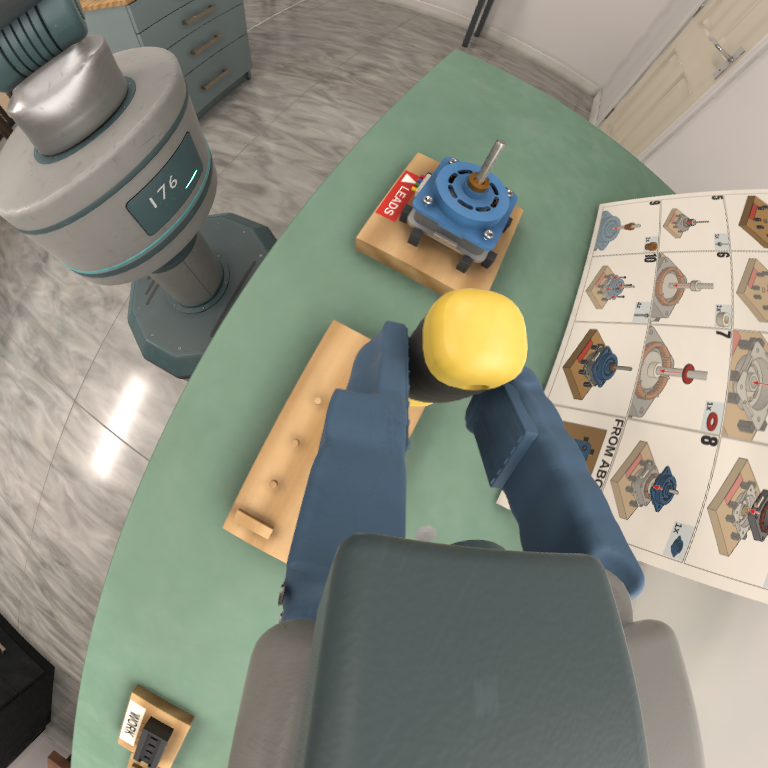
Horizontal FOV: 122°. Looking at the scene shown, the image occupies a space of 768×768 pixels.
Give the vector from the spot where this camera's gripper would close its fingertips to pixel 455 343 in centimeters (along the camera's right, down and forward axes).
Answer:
(1.3, -0.1, -5.2)

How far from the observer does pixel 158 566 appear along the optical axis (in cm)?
27.2

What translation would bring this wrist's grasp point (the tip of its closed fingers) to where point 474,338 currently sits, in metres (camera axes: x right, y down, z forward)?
(0.018, -0.002, -0.053)

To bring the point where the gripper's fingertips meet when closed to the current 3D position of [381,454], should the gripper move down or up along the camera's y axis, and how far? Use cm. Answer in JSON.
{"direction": "down", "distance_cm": 2.6}

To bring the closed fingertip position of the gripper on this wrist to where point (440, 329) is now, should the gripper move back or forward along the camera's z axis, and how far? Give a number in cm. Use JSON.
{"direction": "back", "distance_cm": 5.0}

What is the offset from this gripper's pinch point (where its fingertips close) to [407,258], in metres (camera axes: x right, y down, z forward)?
(0.015, -0.106, 0.172)

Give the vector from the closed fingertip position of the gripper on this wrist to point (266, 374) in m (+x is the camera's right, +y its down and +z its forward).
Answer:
(-0.112, 0.002, 0.163)

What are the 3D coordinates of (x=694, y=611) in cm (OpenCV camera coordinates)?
(33.5, 24.6, 23.0)

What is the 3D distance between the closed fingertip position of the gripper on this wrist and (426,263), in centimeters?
20.4

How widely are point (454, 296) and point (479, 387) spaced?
3.0cm

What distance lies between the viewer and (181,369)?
0.884 metres

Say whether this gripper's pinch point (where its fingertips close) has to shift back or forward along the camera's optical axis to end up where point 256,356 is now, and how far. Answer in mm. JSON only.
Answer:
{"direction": "forward", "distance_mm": 164}

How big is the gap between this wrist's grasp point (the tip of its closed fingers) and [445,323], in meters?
0.052

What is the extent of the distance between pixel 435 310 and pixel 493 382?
0.089 ft

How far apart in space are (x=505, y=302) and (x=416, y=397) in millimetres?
59

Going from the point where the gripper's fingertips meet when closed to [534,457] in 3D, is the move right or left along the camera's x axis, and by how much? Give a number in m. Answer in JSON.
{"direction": "right", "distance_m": 0.041}

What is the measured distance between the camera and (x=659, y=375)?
0.253 m

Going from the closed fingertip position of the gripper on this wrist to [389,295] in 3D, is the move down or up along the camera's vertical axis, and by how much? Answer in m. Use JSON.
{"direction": "up", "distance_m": 0.075}

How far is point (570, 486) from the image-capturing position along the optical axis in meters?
0.088

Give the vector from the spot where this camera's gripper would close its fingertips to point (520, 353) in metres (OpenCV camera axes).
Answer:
(0.033, 0.001, -0.050)
